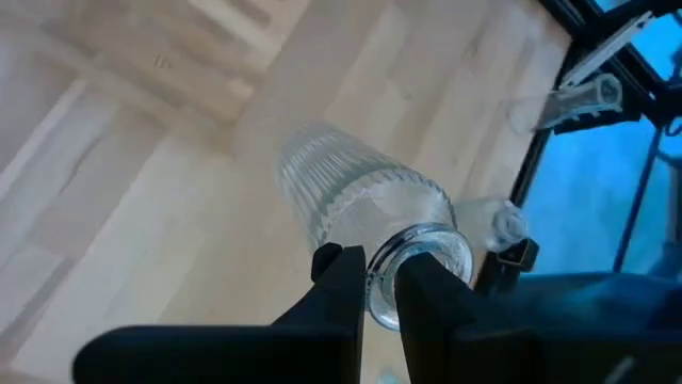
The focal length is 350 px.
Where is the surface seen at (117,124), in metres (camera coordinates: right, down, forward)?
(-0.233, -0.073, 0.352)

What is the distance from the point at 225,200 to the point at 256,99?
124 millimetres

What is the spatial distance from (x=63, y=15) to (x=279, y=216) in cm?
29.5

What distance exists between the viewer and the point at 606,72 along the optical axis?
647 millimetres

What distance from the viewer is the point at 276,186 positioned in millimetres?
415

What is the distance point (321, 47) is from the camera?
0.442m

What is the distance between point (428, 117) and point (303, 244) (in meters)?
0.259

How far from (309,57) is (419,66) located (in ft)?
0.549

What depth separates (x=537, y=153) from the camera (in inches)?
23.21

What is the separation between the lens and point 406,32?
1.621ft

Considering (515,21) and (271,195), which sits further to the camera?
(515,21)

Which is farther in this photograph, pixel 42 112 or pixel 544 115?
pixel 544 115

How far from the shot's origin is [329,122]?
1.451 ft

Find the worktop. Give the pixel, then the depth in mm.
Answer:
(128,213), 353 mm

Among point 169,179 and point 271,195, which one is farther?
point 271,195

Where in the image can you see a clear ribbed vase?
[351, 203]

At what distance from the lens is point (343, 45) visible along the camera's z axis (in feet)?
1.491

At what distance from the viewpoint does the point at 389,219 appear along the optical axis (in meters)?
0.113

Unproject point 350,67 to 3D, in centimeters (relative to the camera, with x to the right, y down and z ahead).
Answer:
(0.8, -16.9, 45.7)
